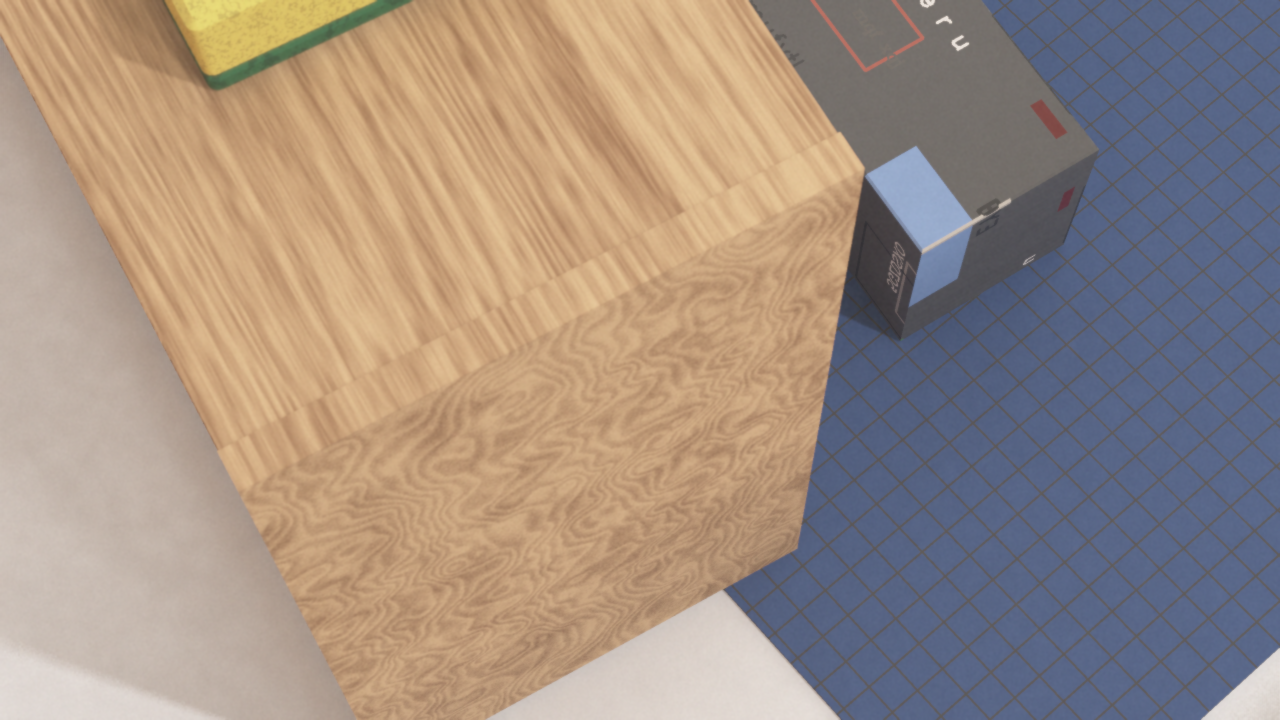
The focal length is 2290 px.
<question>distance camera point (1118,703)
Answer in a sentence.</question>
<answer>Seen from the camera, point (1118,703) lies at a depth of 0.751 m.</answer>
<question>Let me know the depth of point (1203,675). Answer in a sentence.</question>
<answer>Point (1203,675) has a depth from the camera of 0.754 m.</answer>
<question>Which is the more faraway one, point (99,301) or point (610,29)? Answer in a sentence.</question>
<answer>Checking point (99,301) against point (610,29), the farther from the camera turns out to be point (99,301).</answer>
